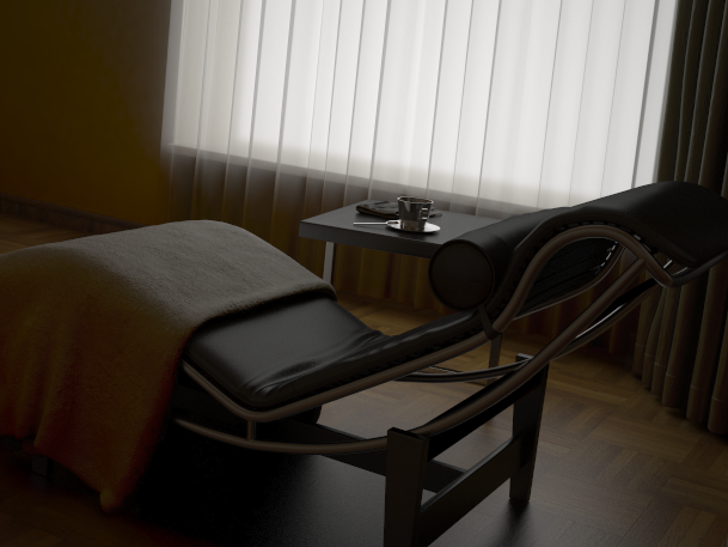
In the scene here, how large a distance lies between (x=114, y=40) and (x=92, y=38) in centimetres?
13

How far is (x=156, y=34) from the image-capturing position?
452 cm

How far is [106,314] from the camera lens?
2233 millimetres

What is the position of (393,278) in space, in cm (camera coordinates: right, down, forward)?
(11, 2, 405)

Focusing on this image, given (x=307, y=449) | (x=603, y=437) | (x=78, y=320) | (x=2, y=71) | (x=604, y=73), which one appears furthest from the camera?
(x=2, y=71)

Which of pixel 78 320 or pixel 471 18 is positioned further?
pixel 471 18

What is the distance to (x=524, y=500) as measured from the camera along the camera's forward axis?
249 centimetres

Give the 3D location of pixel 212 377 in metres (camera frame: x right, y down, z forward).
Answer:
(-0.31, 0.21, 2.16)

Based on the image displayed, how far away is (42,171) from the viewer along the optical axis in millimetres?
4988

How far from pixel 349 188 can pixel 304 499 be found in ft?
5.94

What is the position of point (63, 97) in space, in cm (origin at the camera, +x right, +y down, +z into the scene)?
(-139, -82, 485)

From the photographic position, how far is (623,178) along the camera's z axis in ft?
11.6

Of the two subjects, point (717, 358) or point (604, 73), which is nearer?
point (717, 358)

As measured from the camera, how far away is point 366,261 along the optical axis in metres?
4.03

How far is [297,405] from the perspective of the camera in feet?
6.72

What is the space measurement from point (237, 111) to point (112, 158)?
818mm

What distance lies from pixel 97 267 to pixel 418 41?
194 cm

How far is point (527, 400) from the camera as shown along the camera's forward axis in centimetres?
245

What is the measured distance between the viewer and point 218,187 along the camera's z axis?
438 centimetres

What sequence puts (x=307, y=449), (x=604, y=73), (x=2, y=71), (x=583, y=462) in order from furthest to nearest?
(x=2, y=71), (x=604, y=73), (x=583, y=462), (x=307, y=449)

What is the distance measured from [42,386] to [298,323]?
1.88ft

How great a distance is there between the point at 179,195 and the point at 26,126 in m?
1.05

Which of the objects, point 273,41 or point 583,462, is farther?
point 273,41
